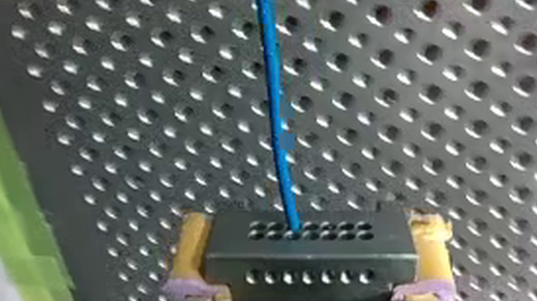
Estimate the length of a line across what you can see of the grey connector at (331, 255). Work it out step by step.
Physical span ≈ 4.1 cm
Edges: (201, 255), (417, 255)
Span in the image = 417 − 201 = 216 px
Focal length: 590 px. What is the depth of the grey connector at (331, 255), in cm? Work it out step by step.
Distance from the camera = focal length × physical span / span in the image = 590 × 4.1 / 216 = 11.2 cm
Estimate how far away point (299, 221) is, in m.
0.12
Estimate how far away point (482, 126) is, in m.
0.28
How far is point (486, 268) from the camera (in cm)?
32.0
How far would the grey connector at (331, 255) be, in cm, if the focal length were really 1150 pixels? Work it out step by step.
Distance from the camera = focal length × physical span / span in the image = 1150 × 4.1 / 216 = 21.8 cm
